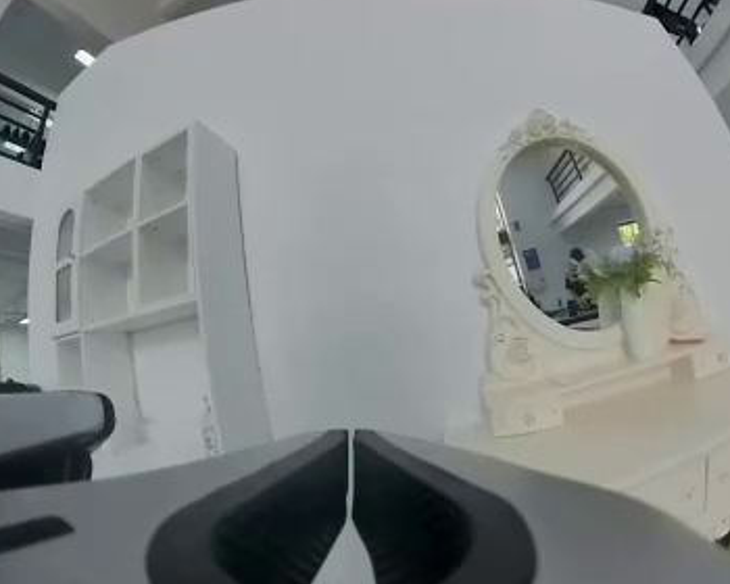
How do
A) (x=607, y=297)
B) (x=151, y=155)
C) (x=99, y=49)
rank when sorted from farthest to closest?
(x=99, y=49)
(x=151, y=155)
(x=607, y=297)

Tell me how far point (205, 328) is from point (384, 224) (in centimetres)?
62.3

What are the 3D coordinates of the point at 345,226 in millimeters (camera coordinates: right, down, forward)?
(-64, -214, 1011)

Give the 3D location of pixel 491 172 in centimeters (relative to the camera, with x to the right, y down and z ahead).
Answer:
(37.3, -34.8, 85.7)

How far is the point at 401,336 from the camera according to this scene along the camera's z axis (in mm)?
937

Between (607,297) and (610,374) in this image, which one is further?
(607,297)

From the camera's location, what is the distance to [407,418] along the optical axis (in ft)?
2.989

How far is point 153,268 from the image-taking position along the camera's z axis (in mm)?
991

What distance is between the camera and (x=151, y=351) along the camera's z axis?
119.3 centimetres

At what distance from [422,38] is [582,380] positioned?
126.8cm

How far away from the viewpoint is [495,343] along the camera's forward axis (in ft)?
2.731

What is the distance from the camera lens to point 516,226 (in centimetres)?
87.5

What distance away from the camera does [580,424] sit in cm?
67.5

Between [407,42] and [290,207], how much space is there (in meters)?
0.795

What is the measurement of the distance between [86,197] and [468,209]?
1.573m

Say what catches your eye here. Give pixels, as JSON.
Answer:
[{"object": "table", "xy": [676, 430]}]

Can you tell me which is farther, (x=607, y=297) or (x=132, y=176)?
(x=132, y=176)

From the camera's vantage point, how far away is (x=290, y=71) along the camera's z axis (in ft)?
3.723
